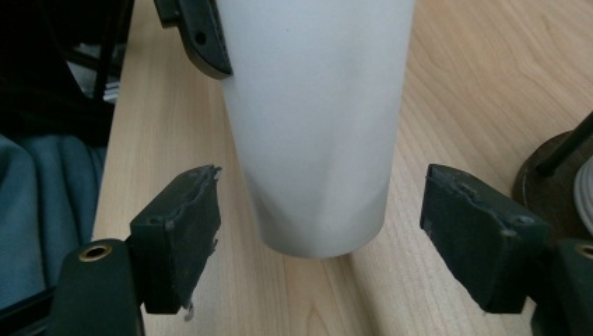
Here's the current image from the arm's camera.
How far does the camera sit from pixel 451,122?
A) 20 cm B) 11 cm
A
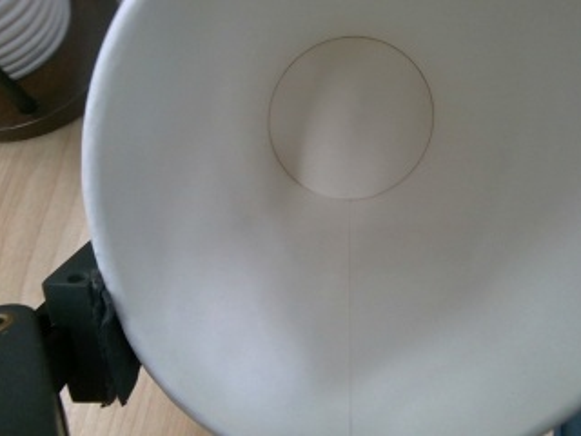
How far does the camera sit from pixel 157,142?
A) 8 cm B) 12 cm
A
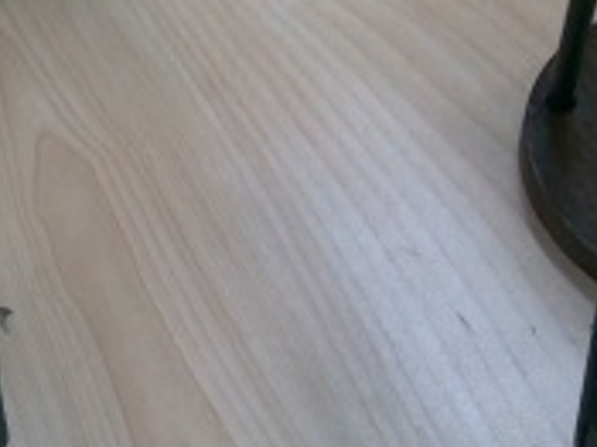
How far does the camera sit from pixel 537,274?
A) 40 cm B) 28 cm C) 20 cm D) 14 cm
C
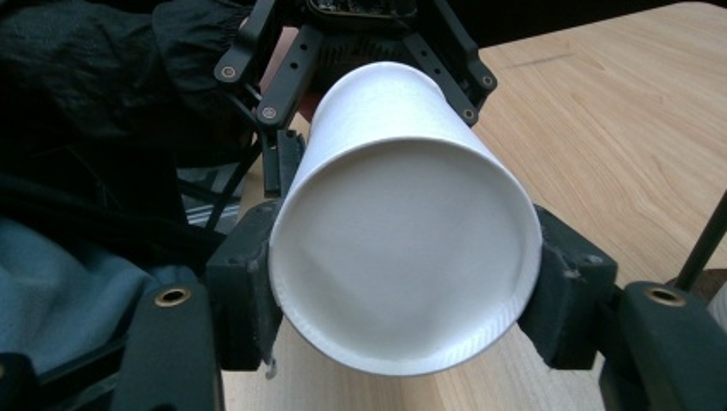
How far does the camera sit from pixel 546,160?
A) 32 cm B) 21 cm
A
